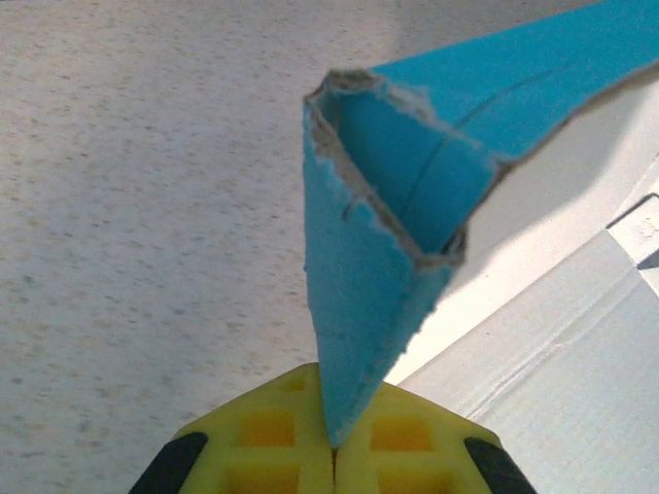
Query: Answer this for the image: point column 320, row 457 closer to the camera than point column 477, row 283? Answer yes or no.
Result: yes
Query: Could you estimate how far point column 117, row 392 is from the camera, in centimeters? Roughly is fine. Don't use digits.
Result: eighteen centimetres
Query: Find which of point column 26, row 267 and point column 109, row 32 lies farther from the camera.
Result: point column 109, row 32
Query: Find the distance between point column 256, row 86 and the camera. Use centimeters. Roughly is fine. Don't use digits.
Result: thirty centimetres
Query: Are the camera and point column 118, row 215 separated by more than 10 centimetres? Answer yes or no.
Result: yes
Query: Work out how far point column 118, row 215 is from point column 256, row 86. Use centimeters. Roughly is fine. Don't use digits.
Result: fourteen centimetres
